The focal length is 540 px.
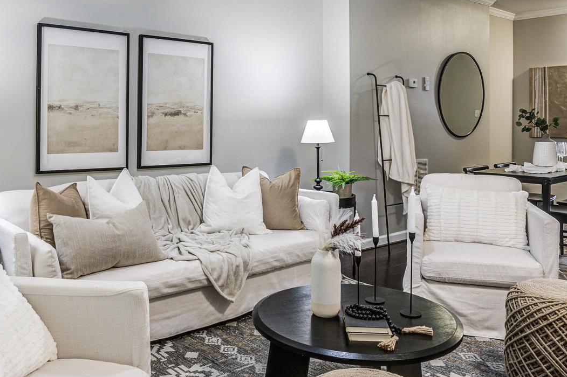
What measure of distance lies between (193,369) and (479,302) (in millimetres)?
1590

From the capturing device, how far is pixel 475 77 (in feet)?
21.3

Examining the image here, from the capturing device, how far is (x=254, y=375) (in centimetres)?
261

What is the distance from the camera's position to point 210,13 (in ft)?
13.6

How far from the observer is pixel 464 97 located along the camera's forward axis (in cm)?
634

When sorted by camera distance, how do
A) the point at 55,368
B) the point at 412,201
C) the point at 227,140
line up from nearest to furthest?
the point at 55,368 → the point at 412,201 → the point at 227,140

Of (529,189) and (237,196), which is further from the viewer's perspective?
(529,189)

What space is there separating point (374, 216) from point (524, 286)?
829 mm

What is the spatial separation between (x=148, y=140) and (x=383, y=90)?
2.48 m

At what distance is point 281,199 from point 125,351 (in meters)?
2.13

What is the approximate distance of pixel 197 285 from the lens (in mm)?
3032

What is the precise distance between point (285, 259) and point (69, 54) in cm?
193

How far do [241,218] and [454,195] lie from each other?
53.6 inches

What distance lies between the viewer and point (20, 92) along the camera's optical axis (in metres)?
3.19

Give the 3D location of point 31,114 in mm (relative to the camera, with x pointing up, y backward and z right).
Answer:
(464, -3252, -1600)

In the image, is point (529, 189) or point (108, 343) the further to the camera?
point (529, 189)

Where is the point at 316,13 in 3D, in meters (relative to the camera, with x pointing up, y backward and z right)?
(1.65, -4.98, 0.31)

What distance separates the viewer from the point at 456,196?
11.6ft

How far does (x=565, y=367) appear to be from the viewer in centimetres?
241

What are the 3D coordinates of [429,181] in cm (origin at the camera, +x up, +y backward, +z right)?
(6, -375, 96)

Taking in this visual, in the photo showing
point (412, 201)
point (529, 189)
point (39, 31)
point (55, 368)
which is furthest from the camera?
point (529, 189)

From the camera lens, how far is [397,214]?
5502 millimetres

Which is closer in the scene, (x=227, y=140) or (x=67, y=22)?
(x=67, y=22)
